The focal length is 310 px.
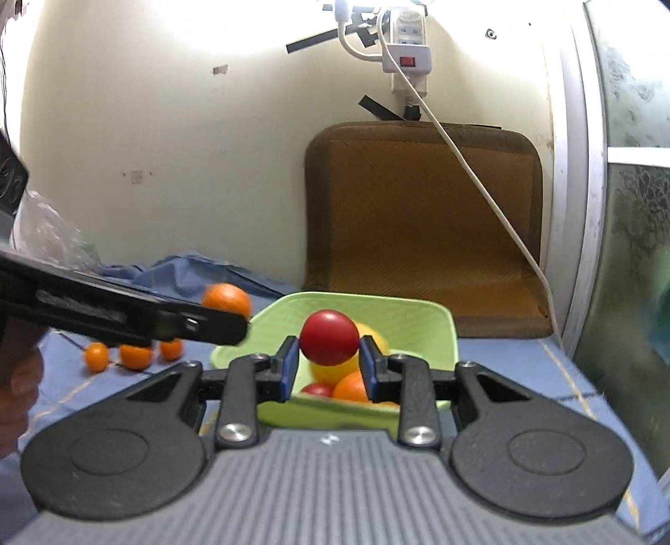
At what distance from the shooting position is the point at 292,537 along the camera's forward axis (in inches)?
1.25

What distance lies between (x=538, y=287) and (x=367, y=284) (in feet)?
0.94

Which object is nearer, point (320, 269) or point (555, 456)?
point (555, 456)

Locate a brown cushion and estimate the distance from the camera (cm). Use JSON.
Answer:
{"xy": [423, 218], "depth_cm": 44.6}

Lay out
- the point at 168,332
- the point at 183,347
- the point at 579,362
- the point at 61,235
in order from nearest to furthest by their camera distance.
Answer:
the point at 168,332 → the point at 183,347 → the point at 579,362 → the point at 61,235

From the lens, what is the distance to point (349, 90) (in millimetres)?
428

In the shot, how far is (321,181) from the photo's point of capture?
1.485 feet

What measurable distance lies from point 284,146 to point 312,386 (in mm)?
383

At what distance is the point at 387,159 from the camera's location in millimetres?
425

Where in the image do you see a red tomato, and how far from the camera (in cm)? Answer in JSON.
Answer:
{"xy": [329, 336], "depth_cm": 13.9}

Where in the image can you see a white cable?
(482, 189)

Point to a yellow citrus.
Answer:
[331, 371]

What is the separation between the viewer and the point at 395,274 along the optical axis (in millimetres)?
476

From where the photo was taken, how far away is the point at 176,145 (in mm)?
493

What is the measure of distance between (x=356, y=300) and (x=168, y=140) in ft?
1.49

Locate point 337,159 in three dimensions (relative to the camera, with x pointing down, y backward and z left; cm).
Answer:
(-15.9, -43.6, -1.4)

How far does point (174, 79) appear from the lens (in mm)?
455

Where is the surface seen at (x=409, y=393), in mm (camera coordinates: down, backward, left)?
(32, -75, -21)

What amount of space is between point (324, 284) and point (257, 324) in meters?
0.23

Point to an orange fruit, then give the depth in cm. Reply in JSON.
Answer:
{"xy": [350, 388], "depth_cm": 19.0}

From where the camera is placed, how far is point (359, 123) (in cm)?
42.4

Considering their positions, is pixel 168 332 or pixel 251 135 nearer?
pixel 168 332
